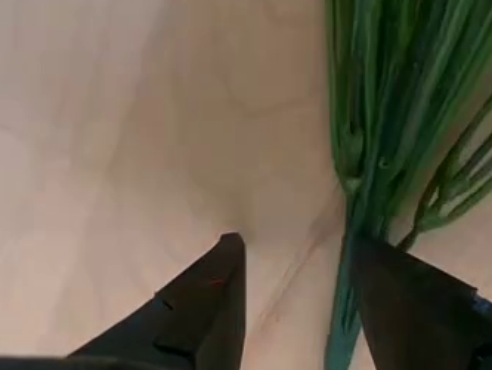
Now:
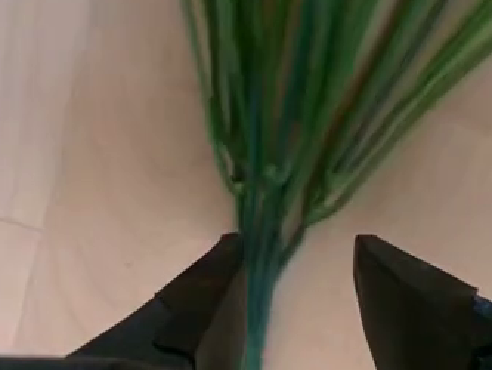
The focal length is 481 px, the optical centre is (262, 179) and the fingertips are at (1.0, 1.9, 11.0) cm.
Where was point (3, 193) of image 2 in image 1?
[69, 127]
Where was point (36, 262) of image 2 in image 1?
[96, 208]
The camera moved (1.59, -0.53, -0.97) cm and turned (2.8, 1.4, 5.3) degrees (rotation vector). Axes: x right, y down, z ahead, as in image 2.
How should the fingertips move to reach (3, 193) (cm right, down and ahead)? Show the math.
In image 1: (69, 127)
Lens distortion: small
Without the rotation = (69, 127) rotated by (-2.8, -1.4, -5.3) degrees = (53, 169)
Shift in x = 53 − 3 = 50 px
Pixels from centre = 53 − 262 = -209 px
Depth = (focal length × move right − pixels from centre × move ahead) ÷ shift = (481 × 1.59 − (-209) × (-0.97)) ÷ 50 = (764.79 − 202.73) ÷ 50 = 562.06 ÷ 50 = 11.2 cm
Right of the camera = (x − centre x) × depth ÷ focal length = (3 − 262) × 11.2 ÷ 481 = -6.0 cm
Down from the camera = (y − centre y) × depth ÷ focal length = (193 − 179) × 11.2 ÷ 481 = 0.3 cm
Offset = (right, down, depth) − fingertips = (-6.0, 0.3, 11.2) − (1.0, 1.9, 11.0) = (-7.0, -1.6, 0.2) cm
Between the fingers? no
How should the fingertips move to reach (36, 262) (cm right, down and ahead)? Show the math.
In image 1: (96, 208)
Lens distortion: small
Without the rotation = (96, 208) rotated by (-2.8, -1.4, -5.3) degrees = (86, 248)
Shift in x = 86 − 36 = 50 px
Pixels from centre = 86 − 262 = -176 px
Depth = (focal length × move right − pixels from centre × move ahead) ÷ shift = (481 × 1.59 − (-176) × (-0.97)) ÷ 50 = (764.79 − 170.72) ÷ 50 = 594.07 ÷ 50 = 11.9 cm
Right of the camera = (x − centre x) × depth ÷ focal length = (36 − 262) × 11.9 ÷ 481 = -5.6 cm
Down from the camera = (y − centre y) × depth ÷ focal length = (262 − 179) × 11.9 ÷ 481 = 2.1 cm
Offset = (right, down, depth) − fingertips = (-5.6, 2.1, 11.9) − (1.0, 1.9, 11.0) = (-6.6, 0.2, 0.9) cm
Between the fingers? no
